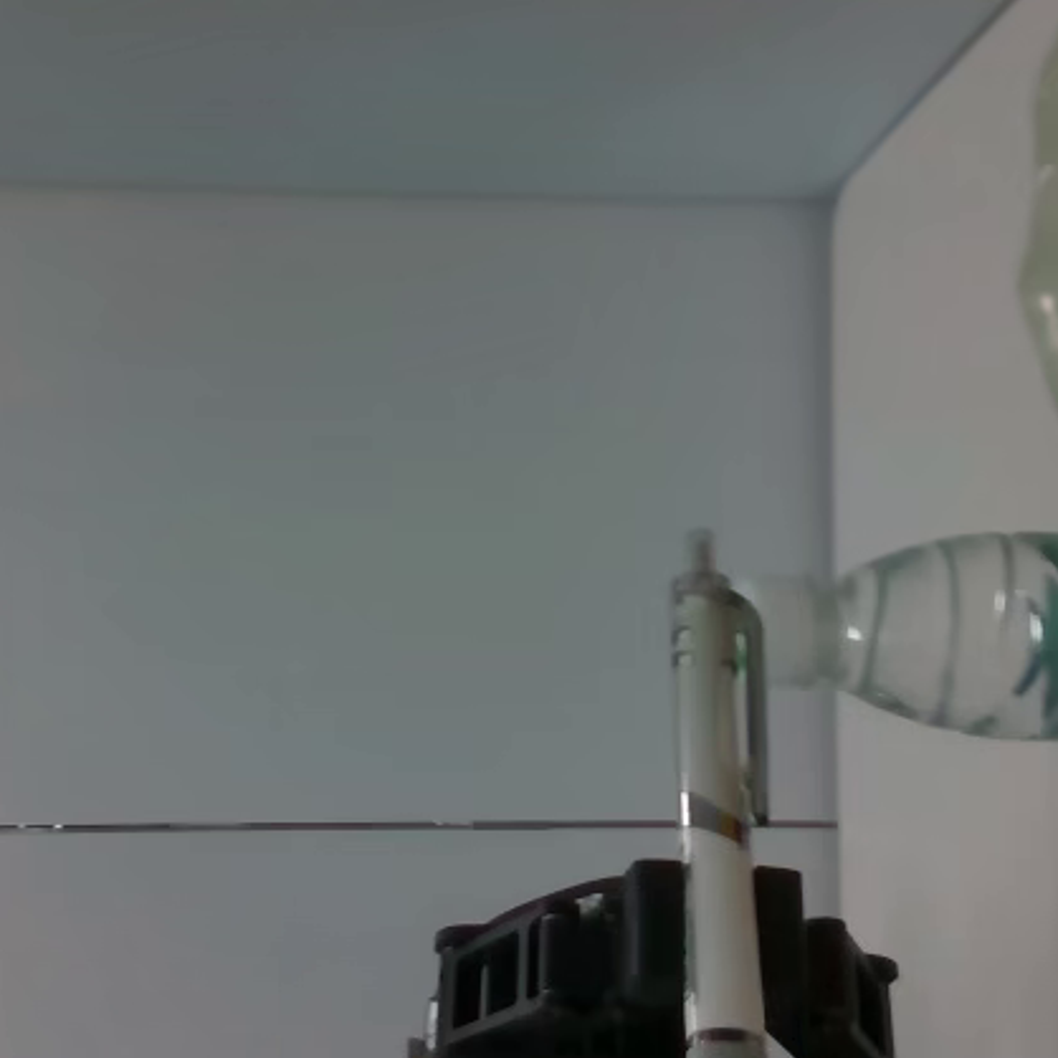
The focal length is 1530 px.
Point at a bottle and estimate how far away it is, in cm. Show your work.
Pixel: (1011, 636)
Edge pixels: (969, 535), (969, 735)
Size in the image = 735 - 535 = 200 px
True size ≈ 5.7 cm
Distance = focal length * true size / size in the image = 1530 * 5.7 / 200 = 43.6 cm
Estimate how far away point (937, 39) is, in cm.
72.5
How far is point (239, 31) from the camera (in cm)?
71.9
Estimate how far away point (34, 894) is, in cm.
85.9
